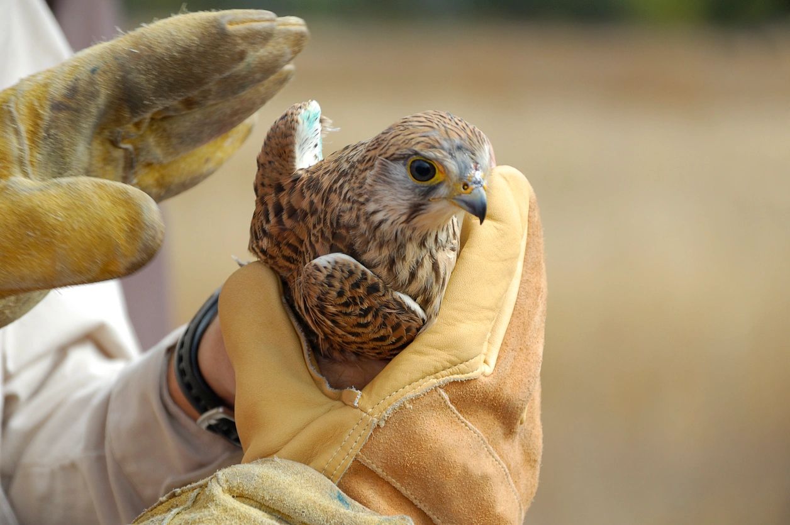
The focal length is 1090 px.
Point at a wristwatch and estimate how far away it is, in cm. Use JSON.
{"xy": [195, 378], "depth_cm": 48.5}
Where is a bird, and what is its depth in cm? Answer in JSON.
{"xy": [367, 223], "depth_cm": 40.3}
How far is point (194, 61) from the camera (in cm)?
41.2
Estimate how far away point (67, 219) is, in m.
0.356
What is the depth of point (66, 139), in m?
0.398
